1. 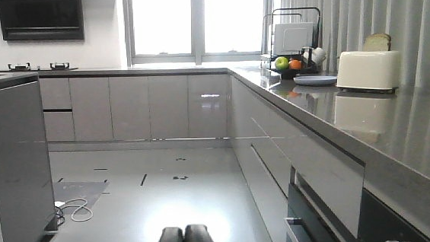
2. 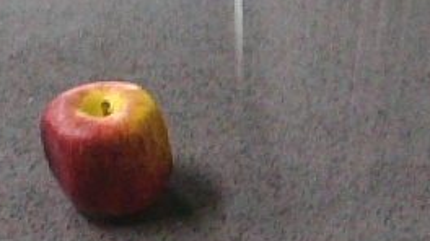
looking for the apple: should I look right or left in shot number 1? right
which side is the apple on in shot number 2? left
